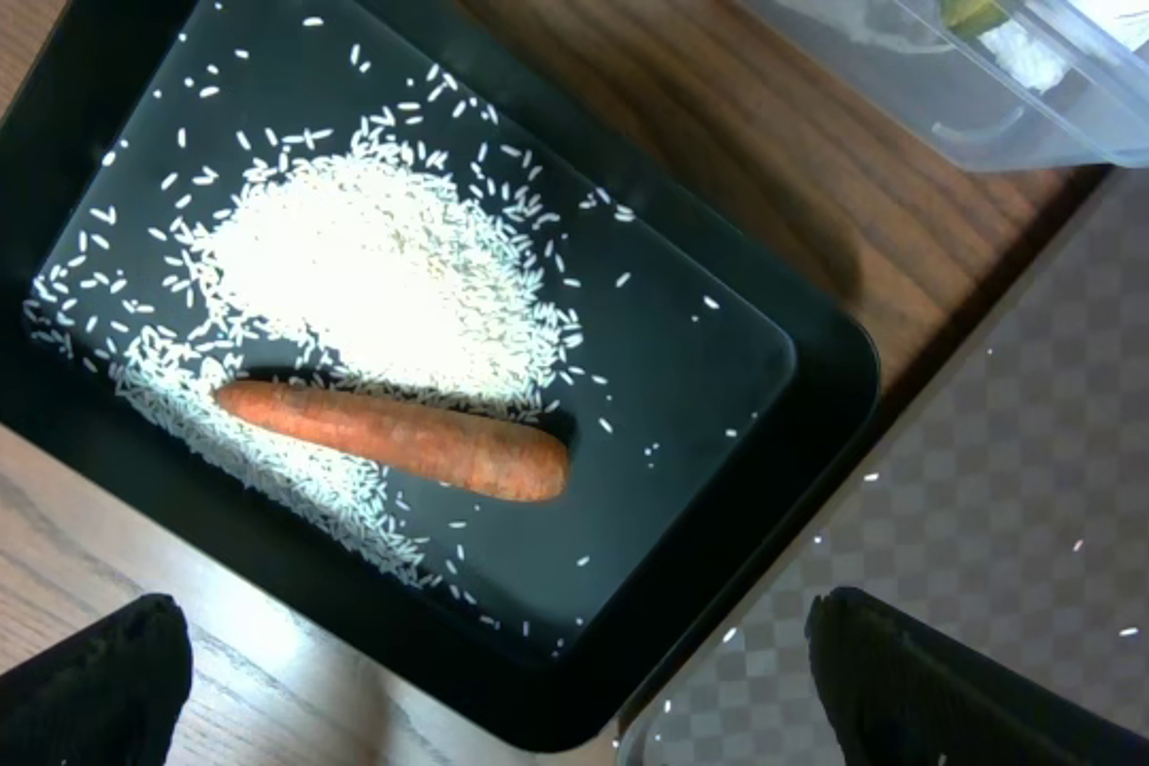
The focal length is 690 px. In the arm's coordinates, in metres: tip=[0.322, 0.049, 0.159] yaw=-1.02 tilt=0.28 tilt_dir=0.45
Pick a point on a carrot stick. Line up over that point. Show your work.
Carrot stick: at (496, 458)
Spot straight below the gripper: (480, 395)
Offset right in the picture ≈ 0.007 m
Offset up in the picture ≈ -0.018 m
Picture right, in the arm's axes = (cos(yaw), sin(yaw)) = (cos(-1.02), sin(-1.02)) = (0.523, -0.852)
Picture up, in the arm's axes = (-sin(yaw), cos(yaw)) = (0.852, 0.523)
Move = offset right · picture right + offset up · picture up = 0.007 · (0.523, -0.852) + (-0.018) · (0.852, 0.523) = (-0.012, -0.015) m
Target = tip + move = (0.322, 0.049) + (-0.012, -0.015) = (0.310, 0.034) m
Distance to move = √((-0.012)² + (-0.015)²) = 0.019 m
Lined up before moving (within 0.02 m)? 0.019 < 0.02, so yes
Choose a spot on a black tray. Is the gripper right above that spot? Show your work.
Black tray: at (690, 520)
Spot straight below the gripper: (480, 395)
Offset right in the picture ≈ 0.081 m
Offset up in the picture ≈ -0.047 m
Picture right, in the arm's axes = (cos(yaw), sin(yaw)) = (cos(-1.02), sin(-1.02)) = (0.523, -0.852)
Picture up, in the arm's axes = (-sin(yaw), cos(yaw)) = (0.852, 0.523)
Move = offset right · picture right + offset up · picture up = 0.081 · (0.523, -0.852) + (-0.047) · (0.852, 0.523) = (0.002, -0.094) m
Target = tip + move = (0.322, 0.049) + (0.002, -0.094) = (0.324, -0.045) m
Distance to move = √(0.002² + (-0.094)²) = 0.094 m
Lined up (within 0.02 m)? 0.094 ≥ 0.02, so no
